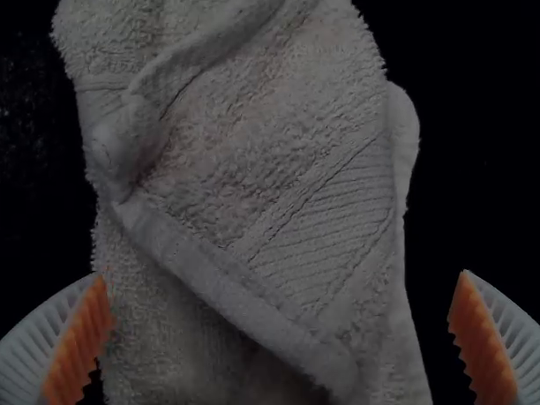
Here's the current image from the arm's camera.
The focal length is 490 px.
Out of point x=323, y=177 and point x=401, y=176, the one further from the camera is point x=401, y=176.
